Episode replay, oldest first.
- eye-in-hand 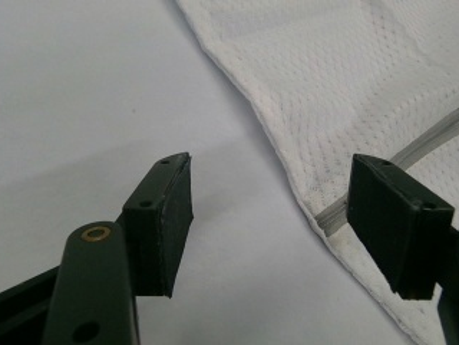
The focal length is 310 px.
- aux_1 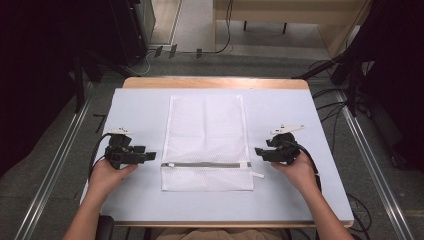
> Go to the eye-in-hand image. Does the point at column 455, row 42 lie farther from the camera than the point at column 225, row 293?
yes
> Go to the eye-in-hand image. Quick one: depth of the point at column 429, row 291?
7.7 cm
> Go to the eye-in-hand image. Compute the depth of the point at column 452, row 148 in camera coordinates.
19.5 cm
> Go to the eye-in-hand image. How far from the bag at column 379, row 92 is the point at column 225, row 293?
15.2 cm
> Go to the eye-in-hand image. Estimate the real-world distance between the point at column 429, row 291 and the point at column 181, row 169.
7.5 cm
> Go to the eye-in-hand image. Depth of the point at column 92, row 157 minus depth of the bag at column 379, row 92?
-5.8 cm
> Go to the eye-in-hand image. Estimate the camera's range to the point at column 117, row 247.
6.5 cm
